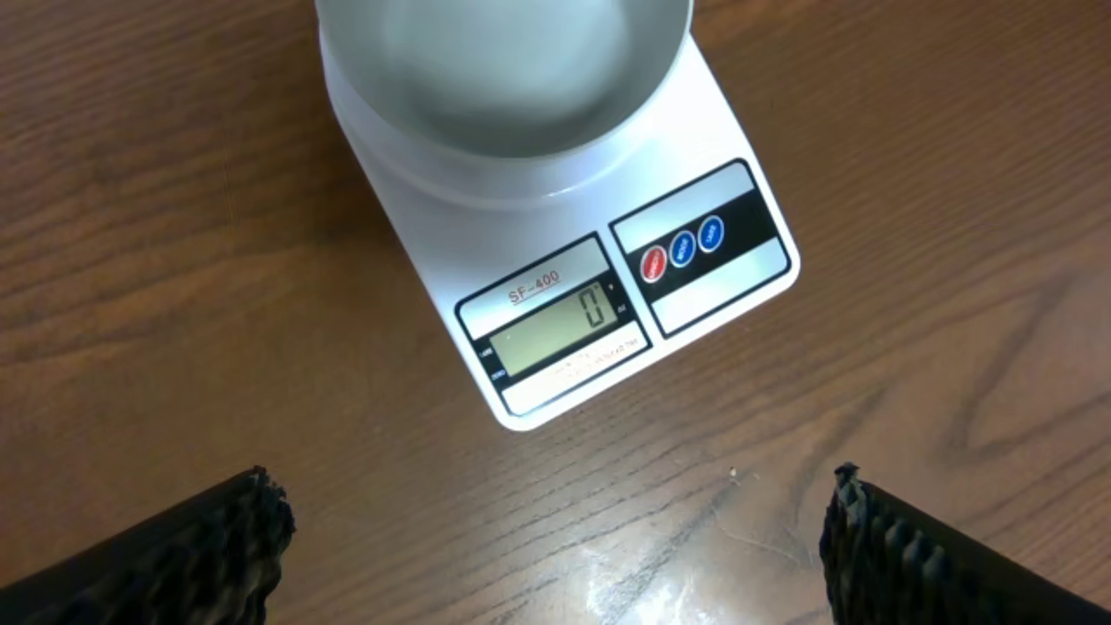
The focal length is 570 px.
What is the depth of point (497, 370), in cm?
23.4
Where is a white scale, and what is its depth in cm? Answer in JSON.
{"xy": [596, 252], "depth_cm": 23.8}
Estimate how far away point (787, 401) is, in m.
0.263
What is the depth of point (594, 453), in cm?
25.4
